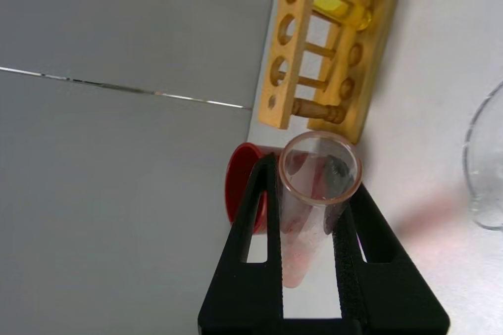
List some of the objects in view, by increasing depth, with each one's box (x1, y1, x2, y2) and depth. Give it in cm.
1. wooden test tube rack: [258, 0, 396, 144]; 28.2 cm
2. red cup: [225, 143, 282, 234]; 30.9 cm

